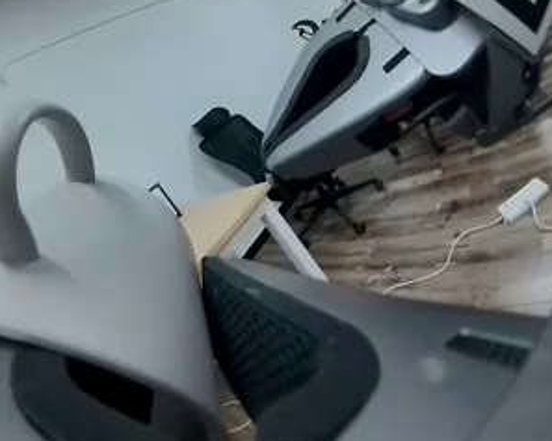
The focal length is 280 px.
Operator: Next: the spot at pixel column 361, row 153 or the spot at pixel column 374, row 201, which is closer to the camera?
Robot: The spot at pixel column 361, row 153
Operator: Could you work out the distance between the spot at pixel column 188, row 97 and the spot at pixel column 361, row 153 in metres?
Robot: Approx. 1.95 metres
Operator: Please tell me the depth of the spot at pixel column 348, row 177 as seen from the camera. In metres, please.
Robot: Approx. 2.11 metres
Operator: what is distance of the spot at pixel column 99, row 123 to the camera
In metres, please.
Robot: Approx. 1.37 metres
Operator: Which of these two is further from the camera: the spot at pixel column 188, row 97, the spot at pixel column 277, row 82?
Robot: The spot at pixel column 277, row 82
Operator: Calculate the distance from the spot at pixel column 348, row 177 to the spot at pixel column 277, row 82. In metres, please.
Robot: Approx. 1.11 metres
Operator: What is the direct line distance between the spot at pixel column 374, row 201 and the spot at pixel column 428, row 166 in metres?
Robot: Approx. 0.37 metres
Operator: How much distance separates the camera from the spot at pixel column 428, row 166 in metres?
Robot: Approx. 1.63 metres
